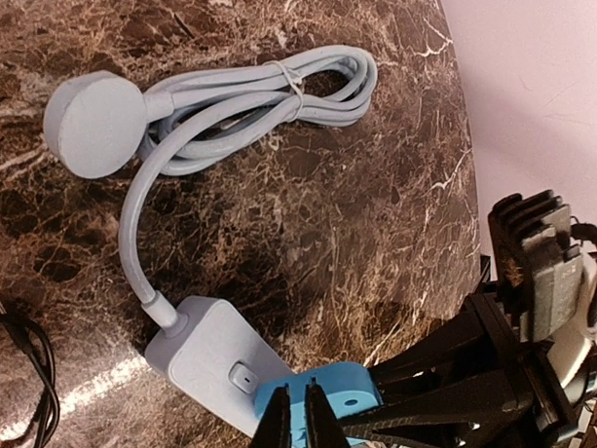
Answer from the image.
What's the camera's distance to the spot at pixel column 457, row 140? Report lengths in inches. 16.7
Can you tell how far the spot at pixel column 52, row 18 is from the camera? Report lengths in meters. 0.096
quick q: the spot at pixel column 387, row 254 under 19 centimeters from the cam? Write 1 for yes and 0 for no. 0
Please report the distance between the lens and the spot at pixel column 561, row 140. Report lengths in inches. 17.0
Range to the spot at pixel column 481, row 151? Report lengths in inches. 21.0
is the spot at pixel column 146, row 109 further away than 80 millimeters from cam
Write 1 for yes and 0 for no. 1
